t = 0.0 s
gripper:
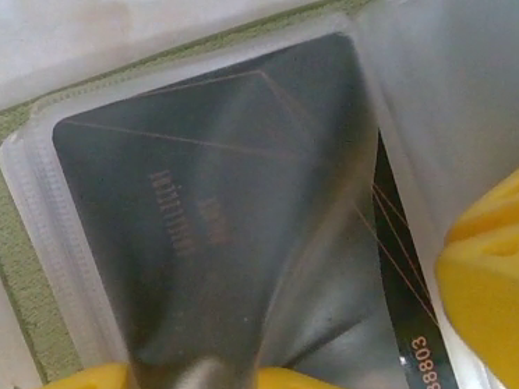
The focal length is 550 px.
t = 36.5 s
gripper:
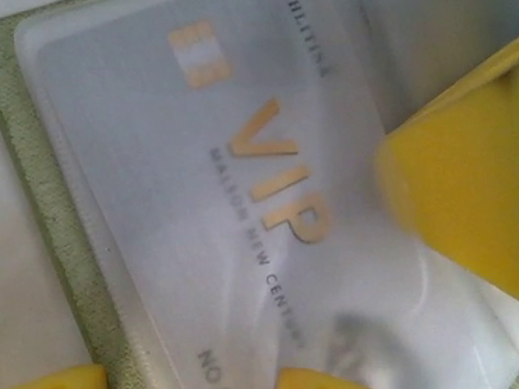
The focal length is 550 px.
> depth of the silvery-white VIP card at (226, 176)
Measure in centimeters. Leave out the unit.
9.6
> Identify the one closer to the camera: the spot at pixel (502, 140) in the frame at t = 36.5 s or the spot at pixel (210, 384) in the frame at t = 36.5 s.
spot at pixel (502, 140) in the frame at t = 36.5 s
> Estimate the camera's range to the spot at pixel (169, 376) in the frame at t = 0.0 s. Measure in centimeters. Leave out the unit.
9.9
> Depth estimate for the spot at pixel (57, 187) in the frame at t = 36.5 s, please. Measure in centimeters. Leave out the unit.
9.3
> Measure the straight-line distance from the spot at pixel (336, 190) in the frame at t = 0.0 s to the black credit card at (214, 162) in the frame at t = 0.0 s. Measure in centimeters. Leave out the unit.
2.4
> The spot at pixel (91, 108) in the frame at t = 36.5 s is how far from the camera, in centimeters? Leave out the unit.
9.3
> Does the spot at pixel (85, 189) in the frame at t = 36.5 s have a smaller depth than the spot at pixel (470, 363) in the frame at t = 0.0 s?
yes
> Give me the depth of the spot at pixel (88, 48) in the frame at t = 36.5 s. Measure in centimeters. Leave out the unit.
9.4
